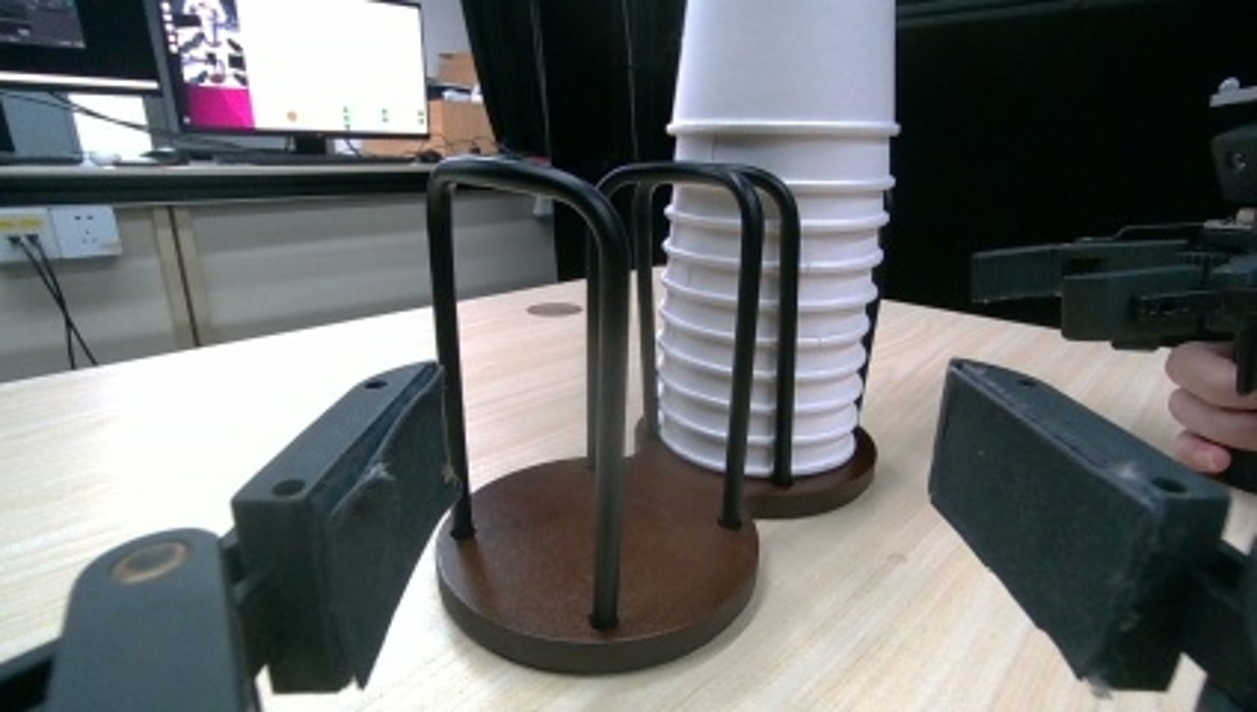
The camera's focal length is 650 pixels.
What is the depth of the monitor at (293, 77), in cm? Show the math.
Real size ≈ 49.2 cm
Endpoints: (167, 77), (425, 77)
Size in pixels = 425 - 167 = 258 px
Depth = focal length * real size / size in pixels = 650 * 49.2 / 258 = 124.0 cm
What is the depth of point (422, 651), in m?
0.181
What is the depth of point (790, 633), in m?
0.190
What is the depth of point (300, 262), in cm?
142.8
